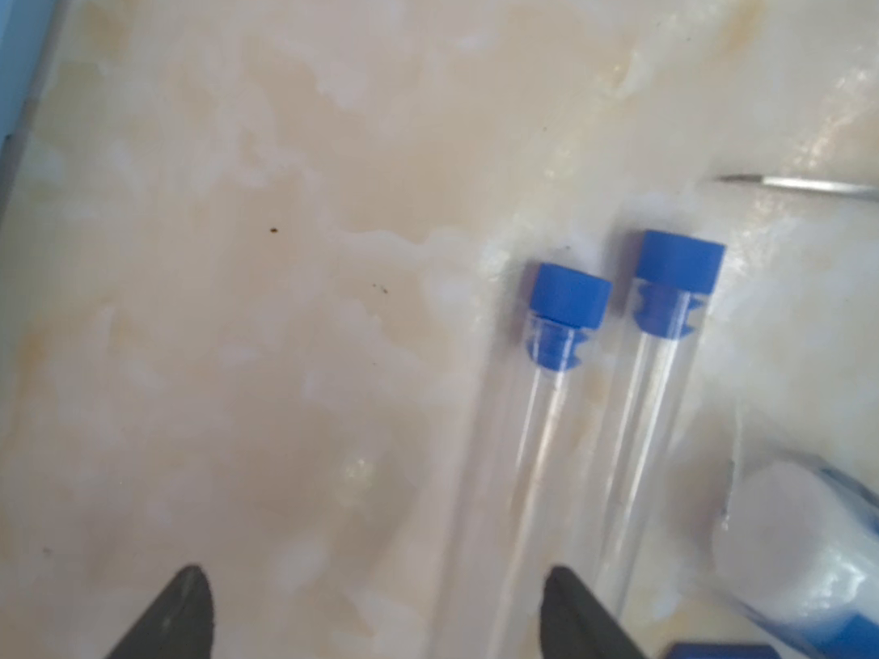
> How far forward along the gripper's pointing direction does the tubes seen at (652, 392) sit relative to the gripper's fingertips (millimetres)?
42
> Find how much the tubes seen at (652, 392) is above or below the end effector axis, per the wrist camera. (Unit: millimetres)
up: 10
> How far must the arm move sideways so the gripper is aligned with the tubes seen at (652, 392) (millimetres)?
right: 68
